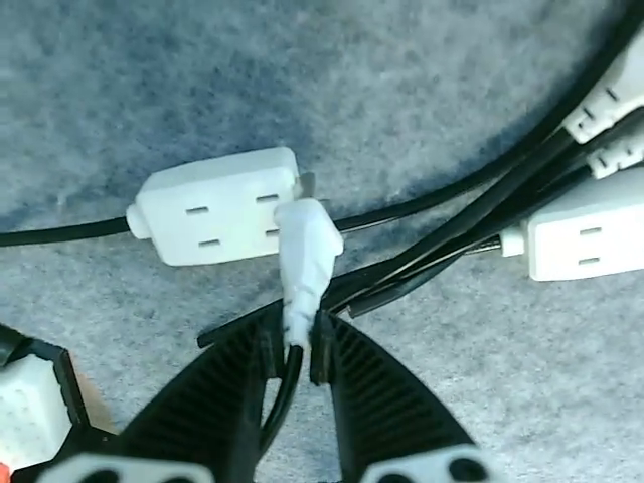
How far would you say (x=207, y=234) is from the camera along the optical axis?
14.7cm

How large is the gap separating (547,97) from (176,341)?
6.77 inches

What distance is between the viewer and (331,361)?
0.370 feet

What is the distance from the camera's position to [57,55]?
135 millimetres

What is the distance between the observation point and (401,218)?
16.7 cm

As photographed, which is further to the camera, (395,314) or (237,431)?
(395,314)

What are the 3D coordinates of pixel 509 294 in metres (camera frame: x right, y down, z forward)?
(0.073, 0.021, 0.187)

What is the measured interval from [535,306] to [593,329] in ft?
0.104

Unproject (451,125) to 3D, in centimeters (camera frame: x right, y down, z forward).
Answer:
(3.9, -3.8, 14.8)

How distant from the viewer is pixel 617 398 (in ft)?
0.736

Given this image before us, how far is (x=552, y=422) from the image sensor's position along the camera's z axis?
0.768ft

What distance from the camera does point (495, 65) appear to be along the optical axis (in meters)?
0.139

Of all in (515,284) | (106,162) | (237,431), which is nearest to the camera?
(237,431)

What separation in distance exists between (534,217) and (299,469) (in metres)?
0.189

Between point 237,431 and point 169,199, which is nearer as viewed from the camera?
point 237,431

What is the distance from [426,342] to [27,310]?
0.169 metres

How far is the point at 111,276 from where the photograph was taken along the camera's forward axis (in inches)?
7.06

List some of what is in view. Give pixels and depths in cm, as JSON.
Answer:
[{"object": "socket", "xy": [217, 206], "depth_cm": 14.2}, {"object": "grey carpet", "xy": [151, 79], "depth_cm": 13.9}]
